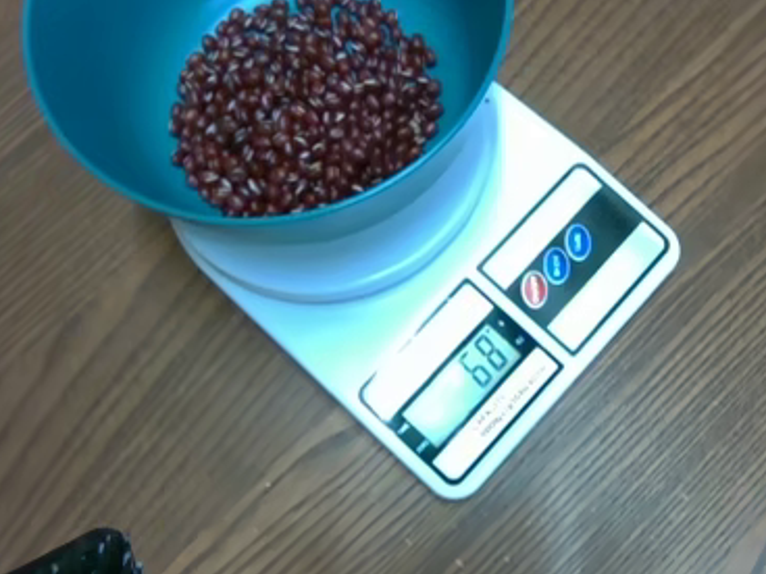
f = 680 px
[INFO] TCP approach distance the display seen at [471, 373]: 17.2 centimetres
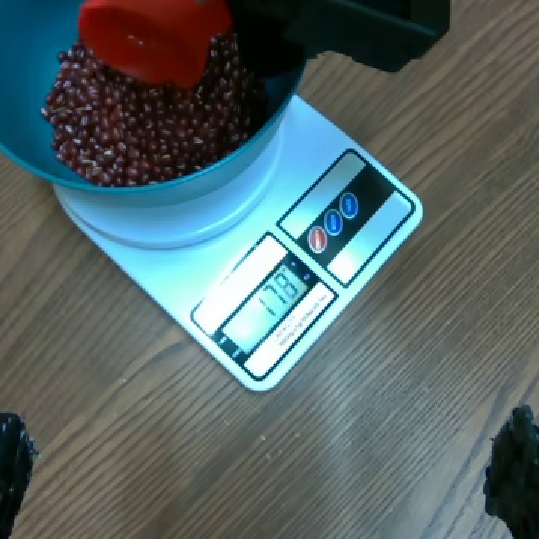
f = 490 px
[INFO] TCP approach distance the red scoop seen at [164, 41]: 18.3 centimetres
